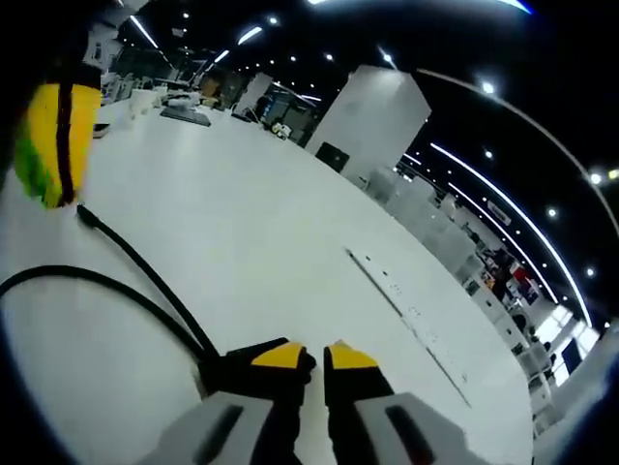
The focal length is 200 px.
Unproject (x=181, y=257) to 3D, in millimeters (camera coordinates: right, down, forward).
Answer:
(-96, 8, 128)

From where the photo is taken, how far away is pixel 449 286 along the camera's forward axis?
1.583 feet

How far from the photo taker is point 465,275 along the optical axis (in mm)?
1521

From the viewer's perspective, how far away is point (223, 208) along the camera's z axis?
0.208 metres

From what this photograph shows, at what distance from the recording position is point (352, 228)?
0.386 m

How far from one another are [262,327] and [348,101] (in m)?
3.393

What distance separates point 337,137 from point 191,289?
10.162 feet

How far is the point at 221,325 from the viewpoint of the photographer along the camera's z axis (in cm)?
10.7

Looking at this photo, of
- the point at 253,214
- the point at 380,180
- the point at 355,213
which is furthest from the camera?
the point at 380,180

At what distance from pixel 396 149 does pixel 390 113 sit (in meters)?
0.599

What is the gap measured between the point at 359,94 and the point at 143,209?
3341 millimetres

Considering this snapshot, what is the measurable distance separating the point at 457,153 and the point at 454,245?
4.294m

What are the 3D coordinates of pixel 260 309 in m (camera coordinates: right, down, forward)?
(-0.036, 0.044, 0.134)

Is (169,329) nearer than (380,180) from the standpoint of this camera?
Yes

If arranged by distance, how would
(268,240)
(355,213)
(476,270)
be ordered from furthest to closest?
1. (476,270)
2. (355,213)
3. (268,240)

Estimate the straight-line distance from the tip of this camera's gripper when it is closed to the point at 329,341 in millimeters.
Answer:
22

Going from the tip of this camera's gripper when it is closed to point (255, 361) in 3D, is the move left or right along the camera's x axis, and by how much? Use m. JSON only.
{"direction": "left", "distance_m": 0.036}

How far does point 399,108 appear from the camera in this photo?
2.260 metres

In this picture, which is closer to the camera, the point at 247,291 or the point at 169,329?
the point at 169,329

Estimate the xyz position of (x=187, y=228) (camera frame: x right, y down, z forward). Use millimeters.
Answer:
(-109, -15, 153)

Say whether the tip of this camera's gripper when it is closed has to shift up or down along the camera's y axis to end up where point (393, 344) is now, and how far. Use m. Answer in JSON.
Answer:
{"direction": "down", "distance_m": 0.042}

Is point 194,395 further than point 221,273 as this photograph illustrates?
No

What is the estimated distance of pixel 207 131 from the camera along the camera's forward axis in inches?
18.24

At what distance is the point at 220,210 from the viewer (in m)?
0.201

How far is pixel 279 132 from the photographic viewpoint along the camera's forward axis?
1.121m

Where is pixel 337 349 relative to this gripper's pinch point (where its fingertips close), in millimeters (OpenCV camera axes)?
(1, -4, -35)

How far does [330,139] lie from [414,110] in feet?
4.796
